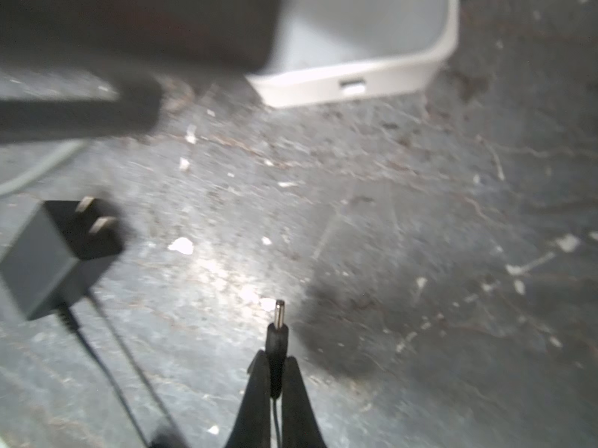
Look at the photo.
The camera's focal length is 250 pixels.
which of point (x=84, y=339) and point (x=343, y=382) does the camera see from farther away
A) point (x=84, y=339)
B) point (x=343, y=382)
A
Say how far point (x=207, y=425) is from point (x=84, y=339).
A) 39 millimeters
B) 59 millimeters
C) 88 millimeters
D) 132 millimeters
C
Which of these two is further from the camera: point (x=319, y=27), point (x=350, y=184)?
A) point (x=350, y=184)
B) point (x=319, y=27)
A
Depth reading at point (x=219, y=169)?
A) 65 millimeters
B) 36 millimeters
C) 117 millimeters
C
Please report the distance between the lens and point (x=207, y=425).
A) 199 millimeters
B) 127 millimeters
B
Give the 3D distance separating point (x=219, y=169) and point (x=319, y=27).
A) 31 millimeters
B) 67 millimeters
B
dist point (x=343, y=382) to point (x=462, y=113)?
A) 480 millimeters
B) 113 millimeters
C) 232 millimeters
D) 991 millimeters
B
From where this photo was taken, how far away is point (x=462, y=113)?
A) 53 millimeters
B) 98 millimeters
B
